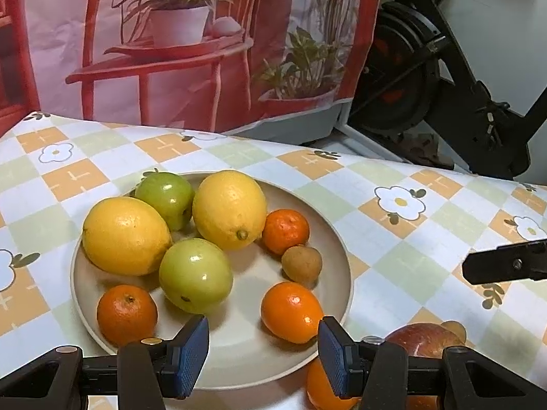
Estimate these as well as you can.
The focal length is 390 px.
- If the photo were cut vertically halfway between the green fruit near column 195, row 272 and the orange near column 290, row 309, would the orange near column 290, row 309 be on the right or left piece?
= right
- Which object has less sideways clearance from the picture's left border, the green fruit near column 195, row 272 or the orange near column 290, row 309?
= the green fruit
